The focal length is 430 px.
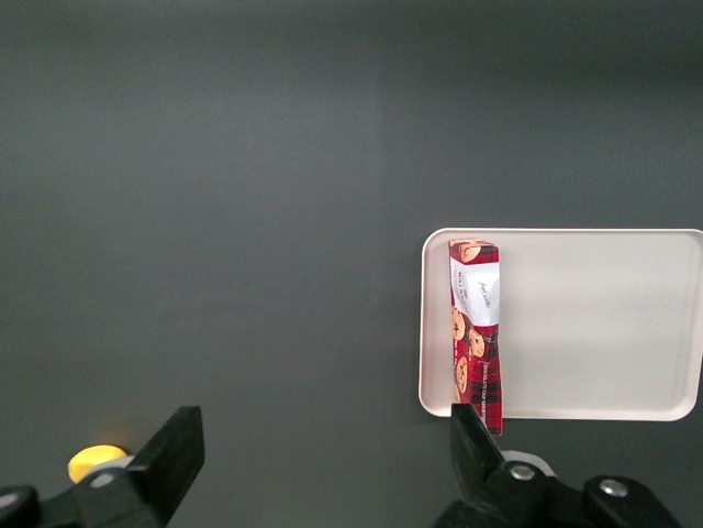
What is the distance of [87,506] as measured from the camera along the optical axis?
0.094 metres

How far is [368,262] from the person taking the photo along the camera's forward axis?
0.576m

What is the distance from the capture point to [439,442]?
1.999 ft

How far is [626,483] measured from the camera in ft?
0.308

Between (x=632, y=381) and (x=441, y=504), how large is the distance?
32.1 cm

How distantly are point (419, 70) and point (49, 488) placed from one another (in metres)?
0.813

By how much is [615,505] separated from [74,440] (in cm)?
76.0

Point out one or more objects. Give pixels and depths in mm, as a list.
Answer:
- tray [603,325]: 572 mm
- box [478,331]: 494 mm

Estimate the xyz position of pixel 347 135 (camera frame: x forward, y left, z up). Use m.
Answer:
(0.552, 0.009, 0.173)

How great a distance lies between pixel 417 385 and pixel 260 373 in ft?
0.733

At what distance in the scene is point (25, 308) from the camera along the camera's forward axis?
0.614 meters

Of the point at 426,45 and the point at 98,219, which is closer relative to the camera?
the point at 426,45

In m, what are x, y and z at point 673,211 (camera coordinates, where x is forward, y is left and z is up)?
(0.544, -0.411, 0.075)

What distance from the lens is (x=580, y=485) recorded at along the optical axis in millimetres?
606

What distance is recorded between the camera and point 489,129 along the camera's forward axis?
0.541 m

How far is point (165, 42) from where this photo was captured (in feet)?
1.794

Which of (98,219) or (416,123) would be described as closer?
(416,123)

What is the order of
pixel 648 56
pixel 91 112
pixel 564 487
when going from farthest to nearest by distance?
pixel 91 112 > pixel 648 56 > pixel 564 487
